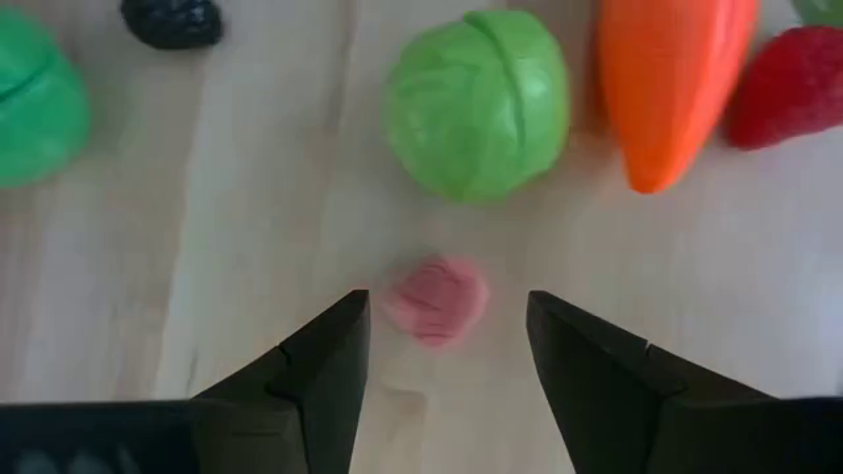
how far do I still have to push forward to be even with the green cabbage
Approximately 1 centimeter.

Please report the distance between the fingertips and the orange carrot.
Approximately 8 centimeters.

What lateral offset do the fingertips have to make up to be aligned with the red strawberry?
10 centimeters right.

